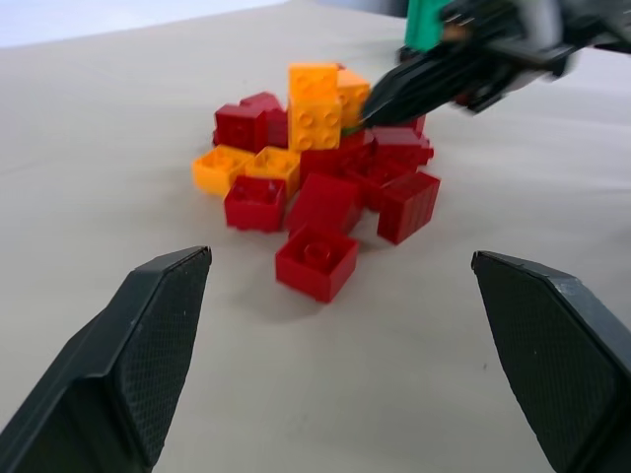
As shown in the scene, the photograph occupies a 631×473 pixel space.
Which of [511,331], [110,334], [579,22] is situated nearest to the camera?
[110,334]

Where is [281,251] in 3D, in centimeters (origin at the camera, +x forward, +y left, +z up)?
(18.9, 1.7, -0.7)

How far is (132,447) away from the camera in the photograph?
0.064 m

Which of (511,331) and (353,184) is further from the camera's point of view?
(353,184)

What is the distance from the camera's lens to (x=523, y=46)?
19.9 cm

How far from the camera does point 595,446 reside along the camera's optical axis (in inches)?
2.41

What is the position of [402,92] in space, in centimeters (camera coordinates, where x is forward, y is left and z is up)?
(22.0, -4.9, 8.3)

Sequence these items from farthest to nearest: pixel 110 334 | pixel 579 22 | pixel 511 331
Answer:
1. pixel 579 22
2. pixel 511 331
3. pixel 110 334

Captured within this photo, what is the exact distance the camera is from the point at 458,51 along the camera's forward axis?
0.697 ft

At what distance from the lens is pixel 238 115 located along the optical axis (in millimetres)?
272

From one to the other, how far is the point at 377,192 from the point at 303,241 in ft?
0.187

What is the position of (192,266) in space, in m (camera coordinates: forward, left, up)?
(0.089, 0.028, -0.007)

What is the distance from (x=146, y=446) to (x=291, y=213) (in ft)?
0.526

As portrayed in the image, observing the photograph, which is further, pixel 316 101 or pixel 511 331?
pixel 316 101

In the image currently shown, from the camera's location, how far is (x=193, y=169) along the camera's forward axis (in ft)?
0.835

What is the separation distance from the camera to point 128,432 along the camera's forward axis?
0.061 m

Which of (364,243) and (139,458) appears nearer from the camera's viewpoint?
(139,458)

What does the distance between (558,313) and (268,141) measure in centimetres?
24.8

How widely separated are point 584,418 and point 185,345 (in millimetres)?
75

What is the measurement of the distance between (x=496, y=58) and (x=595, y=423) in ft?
0.660

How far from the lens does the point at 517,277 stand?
0.272ft

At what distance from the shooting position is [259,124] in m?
0.276

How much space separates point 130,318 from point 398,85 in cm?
20.1
